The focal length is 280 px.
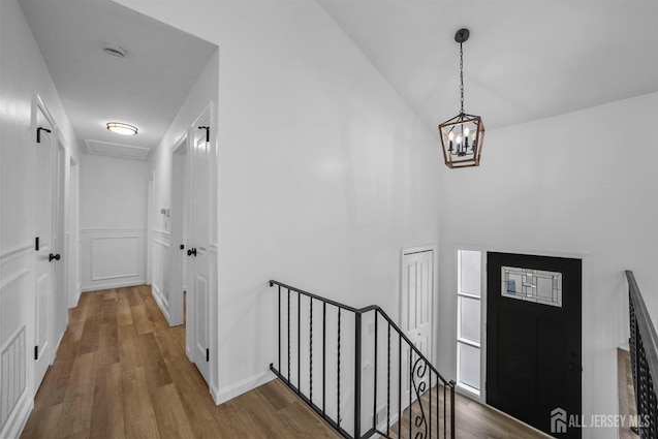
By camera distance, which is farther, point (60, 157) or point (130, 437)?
point (60, 157)

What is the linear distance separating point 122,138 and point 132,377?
3550mm

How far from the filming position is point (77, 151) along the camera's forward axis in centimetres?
435

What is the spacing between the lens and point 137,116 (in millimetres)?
3375

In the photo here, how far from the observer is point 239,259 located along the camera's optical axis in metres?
2.11

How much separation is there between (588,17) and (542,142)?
154 centimetres

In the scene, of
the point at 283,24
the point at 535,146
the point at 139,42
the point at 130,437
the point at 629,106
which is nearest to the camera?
the point at 130,437

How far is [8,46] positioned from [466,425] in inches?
210

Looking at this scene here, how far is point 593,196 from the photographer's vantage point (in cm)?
317

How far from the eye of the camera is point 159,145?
14.6ft

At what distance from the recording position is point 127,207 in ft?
17.8

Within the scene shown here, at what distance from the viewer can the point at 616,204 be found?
3.02 metres

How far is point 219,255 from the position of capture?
201 centimetres

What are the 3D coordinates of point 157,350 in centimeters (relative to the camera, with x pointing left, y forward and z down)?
(168, 278, 129)

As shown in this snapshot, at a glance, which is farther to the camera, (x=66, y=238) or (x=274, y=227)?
(x=66, y=238)

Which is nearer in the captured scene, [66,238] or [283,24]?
[283,24]

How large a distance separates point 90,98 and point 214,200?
2170 millimetres

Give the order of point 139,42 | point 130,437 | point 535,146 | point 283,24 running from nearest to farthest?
point 130,437 < point 139,42 < point 283,24 < point 535,146

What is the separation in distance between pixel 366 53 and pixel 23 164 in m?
3.12

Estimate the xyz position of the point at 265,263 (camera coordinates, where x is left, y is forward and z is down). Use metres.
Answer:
(0.50, 2.26, 0.36)

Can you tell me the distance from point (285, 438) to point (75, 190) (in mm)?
4623

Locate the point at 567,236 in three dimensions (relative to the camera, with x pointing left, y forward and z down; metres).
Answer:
(-2.82, 3.34, 0.20)

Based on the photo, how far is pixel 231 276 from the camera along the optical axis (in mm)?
2075
